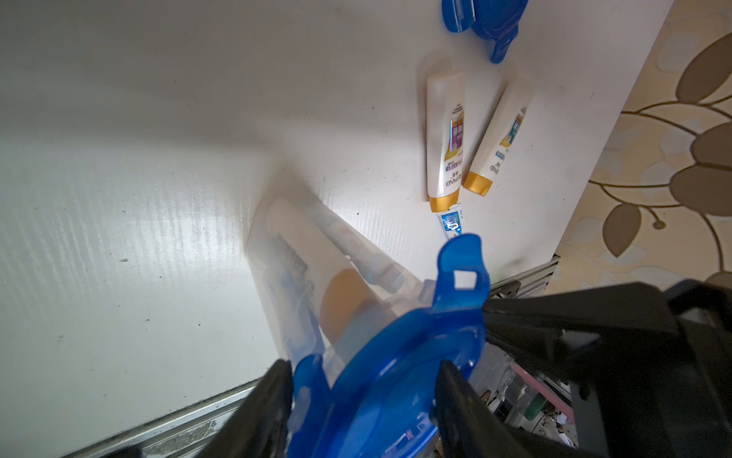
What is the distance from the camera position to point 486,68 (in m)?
0.251

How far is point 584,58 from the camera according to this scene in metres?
0.343

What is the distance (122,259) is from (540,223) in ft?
1.904

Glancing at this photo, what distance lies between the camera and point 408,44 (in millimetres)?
195

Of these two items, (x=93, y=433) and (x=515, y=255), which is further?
(x=515, y=255)

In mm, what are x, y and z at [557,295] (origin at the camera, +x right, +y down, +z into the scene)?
(95, 31, 125)

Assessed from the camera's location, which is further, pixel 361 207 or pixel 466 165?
pixel 466 165

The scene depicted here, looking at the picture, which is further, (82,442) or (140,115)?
(82,442)

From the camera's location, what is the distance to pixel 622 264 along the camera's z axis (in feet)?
1.825

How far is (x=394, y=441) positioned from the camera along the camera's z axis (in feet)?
0.323

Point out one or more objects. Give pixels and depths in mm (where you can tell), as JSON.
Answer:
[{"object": "clear jar", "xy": [293, 276]}, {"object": "toothpaste tube", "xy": [451, 224], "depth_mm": 303}]

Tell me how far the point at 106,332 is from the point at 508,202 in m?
0.444

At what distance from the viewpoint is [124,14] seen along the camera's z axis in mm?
114

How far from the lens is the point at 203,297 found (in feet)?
0.604

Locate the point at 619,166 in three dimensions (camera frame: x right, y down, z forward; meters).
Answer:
(0.546, -0.124, 0.546)

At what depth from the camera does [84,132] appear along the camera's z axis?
0.398 ft

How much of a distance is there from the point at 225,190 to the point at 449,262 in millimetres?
144

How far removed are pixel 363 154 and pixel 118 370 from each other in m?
0.224
